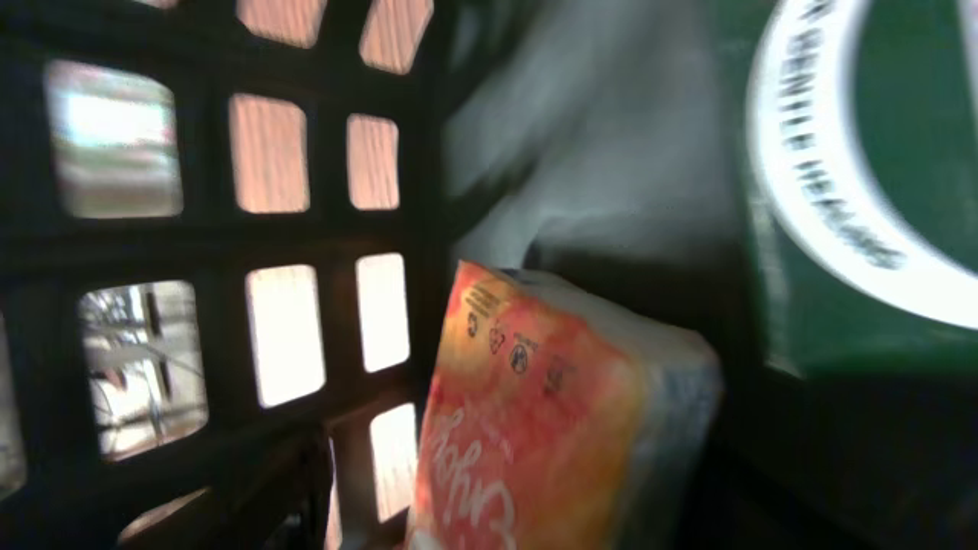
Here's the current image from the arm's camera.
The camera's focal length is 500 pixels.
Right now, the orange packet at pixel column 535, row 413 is 23 mm from the gripper tips.
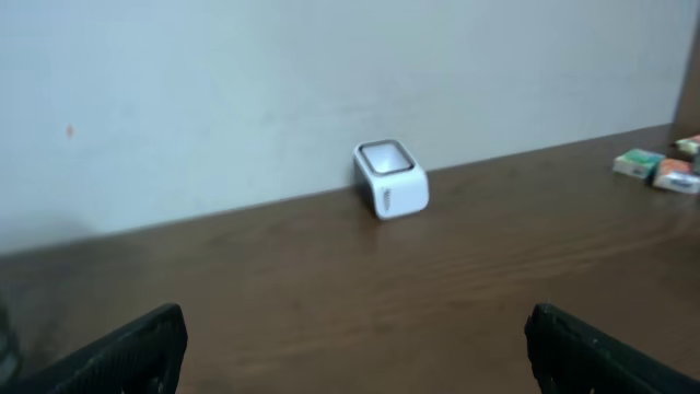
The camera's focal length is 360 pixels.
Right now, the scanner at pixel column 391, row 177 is 431 mm from the gripper tips.
